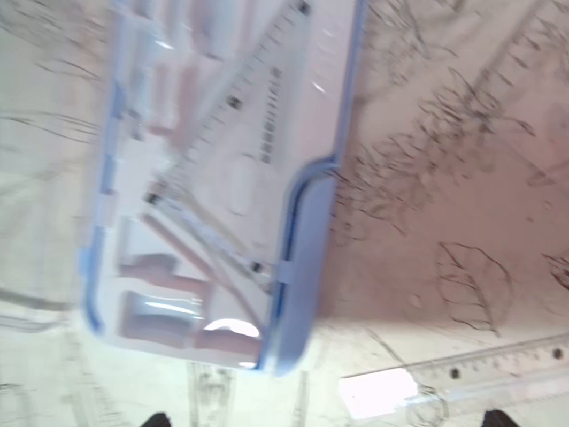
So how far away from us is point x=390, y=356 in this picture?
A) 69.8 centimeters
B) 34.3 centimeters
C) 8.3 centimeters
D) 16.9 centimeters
D
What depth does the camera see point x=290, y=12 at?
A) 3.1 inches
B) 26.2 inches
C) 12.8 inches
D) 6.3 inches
D
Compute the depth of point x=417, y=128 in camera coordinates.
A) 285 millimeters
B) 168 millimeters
B
